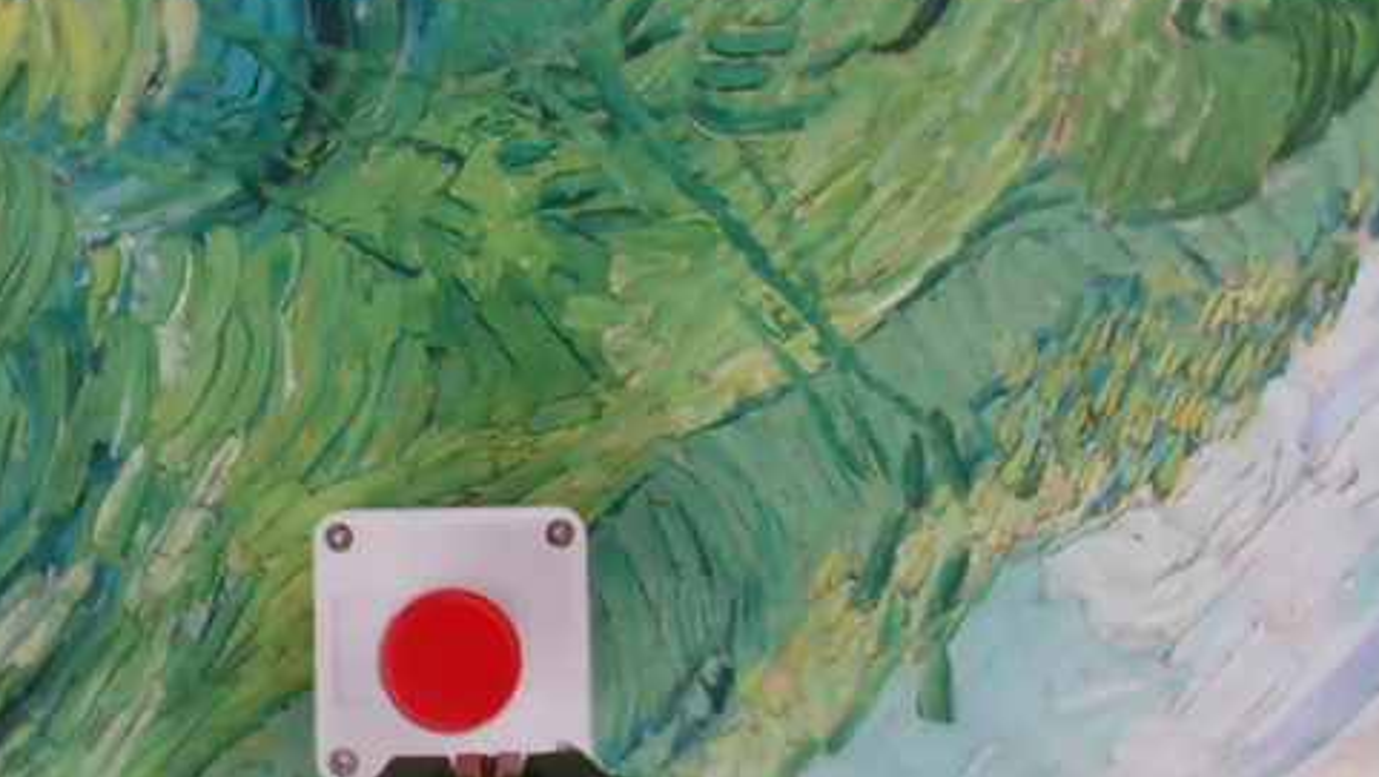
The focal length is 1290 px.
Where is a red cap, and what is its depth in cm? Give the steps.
Position in the image: (451, 637)
Opposite edges: (387, 692), (515, 628)
Size in the image = √((515 - 387)² + (692 - 628)²) = 143 px
Actual size ≈ 3.4 cm
Distance from the camera = focal length × actual size / size in the image = 1290 × 3.4 / 143 = 30.7 cm
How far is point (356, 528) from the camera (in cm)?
33.8
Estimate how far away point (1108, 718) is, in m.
0.41
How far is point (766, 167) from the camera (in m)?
0.41
